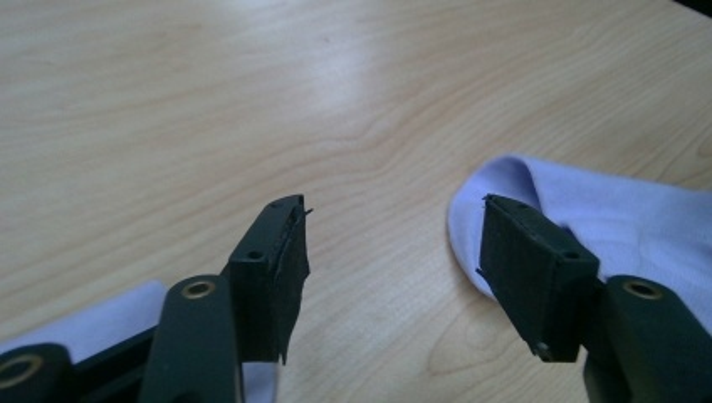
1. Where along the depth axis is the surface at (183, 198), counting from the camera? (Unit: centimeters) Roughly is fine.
18 cm
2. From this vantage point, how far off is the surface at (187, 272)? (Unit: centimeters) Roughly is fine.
16 cm
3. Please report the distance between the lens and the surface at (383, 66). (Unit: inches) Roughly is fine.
10 in
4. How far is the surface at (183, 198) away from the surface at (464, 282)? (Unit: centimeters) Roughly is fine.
14 cm
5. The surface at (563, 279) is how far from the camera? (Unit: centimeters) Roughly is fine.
7 cm
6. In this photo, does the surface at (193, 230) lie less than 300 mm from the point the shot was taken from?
yes
